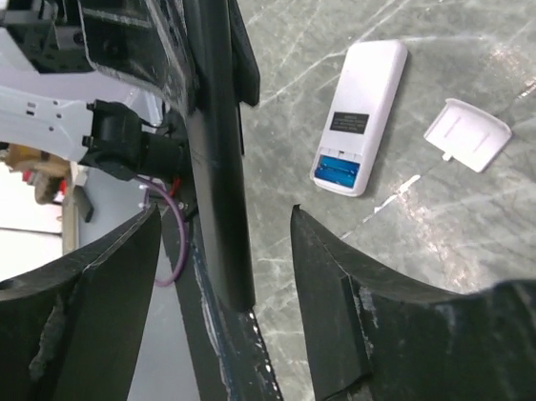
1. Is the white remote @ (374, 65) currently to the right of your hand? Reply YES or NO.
YES
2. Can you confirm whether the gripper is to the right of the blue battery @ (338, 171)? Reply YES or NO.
NO
